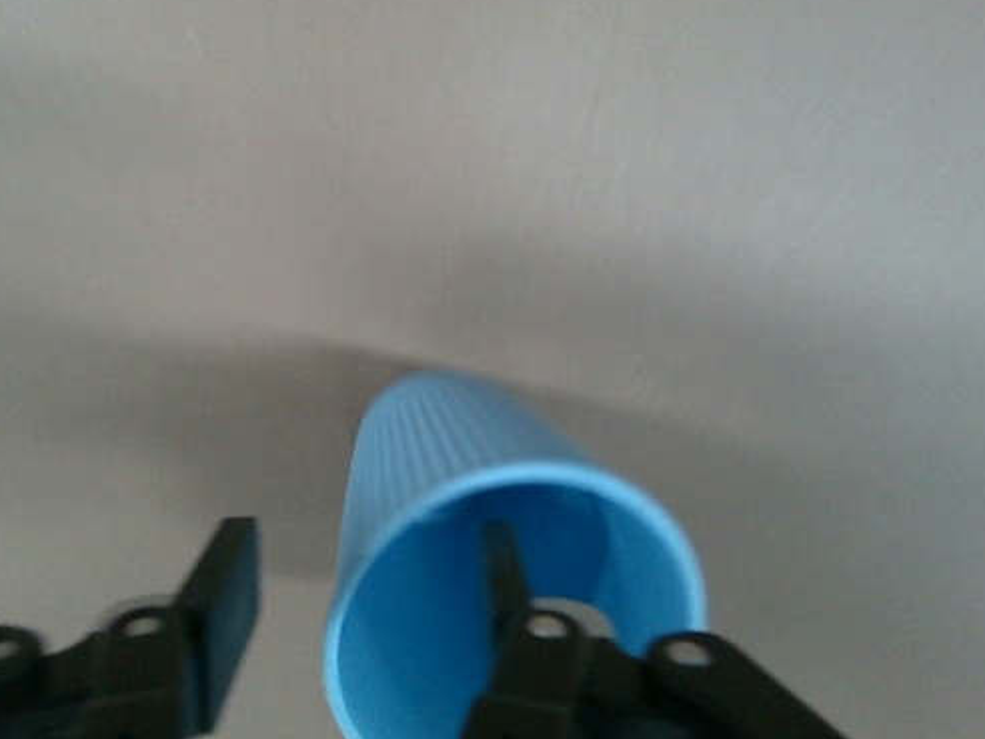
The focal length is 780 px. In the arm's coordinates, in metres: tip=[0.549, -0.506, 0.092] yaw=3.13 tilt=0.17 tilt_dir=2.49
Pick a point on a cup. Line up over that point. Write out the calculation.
Cup: pixel (453, 455)
Where the gripper would land: (342, 442)
Error right in the picture ≈ 0.020 m
Error up in the picture ≈ 0.030 m
Picture right, in the arm's axes = (cos(yaw), sin(yaw)) = (cos(3.13), sin(3.13)) = (-1.000, 0.012)
Picture up, in the arm's axes = (-sin(yaw), cos(yaw)) = (-0.012, -1.000)
Move = error right × picture right + error up × picture up = 0.020 × (-1.000, 0.012) + 0.030 × (-0.012, -1.000) = (-0.020, -0.030) m
New position = tip + move = (0.549, -0.506) + (-0.020, -0.030) = (0.529, -0.536) m
Length of the move = √((-0.020)² + (-0.030)²) = 0.036 m
Lined up already (within 0.02 m)? 0.036 ≥ 0.02, so no
